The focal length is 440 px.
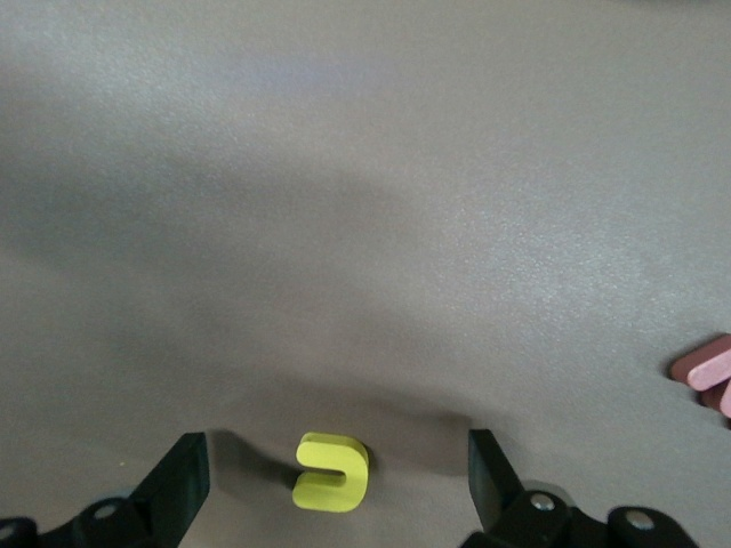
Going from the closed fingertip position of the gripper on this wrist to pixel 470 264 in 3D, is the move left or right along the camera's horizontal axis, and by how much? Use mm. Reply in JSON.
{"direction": "right", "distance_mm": 44}

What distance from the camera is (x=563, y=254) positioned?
143mm

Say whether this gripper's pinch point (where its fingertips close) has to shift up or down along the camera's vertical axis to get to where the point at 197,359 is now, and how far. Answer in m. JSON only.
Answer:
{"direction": "up", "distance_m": 0.031}

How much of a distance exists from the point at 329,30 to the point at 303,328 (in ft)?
0.32

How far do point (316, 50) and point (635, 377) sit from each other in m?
0.15

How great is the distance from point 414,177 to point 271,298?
6.1 cm

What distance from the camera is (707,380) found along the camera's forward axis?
139mm

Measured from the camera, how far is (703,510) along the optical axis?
0.490 feet

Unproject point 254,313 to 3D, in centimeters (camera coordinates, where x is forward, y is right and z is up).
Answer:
(14.8, -3.8, -1.3)

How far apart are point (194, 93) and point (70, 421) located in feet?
0.40

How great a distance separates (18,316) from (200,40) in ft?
0.37

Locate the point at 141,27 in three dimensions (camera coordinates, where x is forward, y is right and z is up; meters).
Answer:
(0.141, -0.073, 0.080)

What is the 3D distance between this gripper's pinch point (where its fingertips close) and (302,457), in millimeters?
22

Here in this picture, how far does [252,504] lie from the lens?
0.15 meters

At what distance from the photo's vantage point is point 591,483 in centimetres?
15.0

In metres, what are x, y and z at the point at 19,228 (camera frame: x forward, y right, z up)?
(0.147, -0.117, 0.016)

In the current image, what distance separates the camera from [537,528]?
95mm

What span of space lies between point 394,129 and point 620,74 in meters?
0.07

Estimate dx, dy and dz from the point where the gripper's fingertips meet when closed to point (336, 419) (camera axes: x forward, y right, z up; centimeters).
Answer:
(-1.4, 0.0, 1.1)

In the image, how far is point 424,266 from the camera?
0.14 metres

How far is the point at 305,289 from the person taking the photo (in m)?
0.15

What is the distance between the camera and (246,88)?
0.14 meters
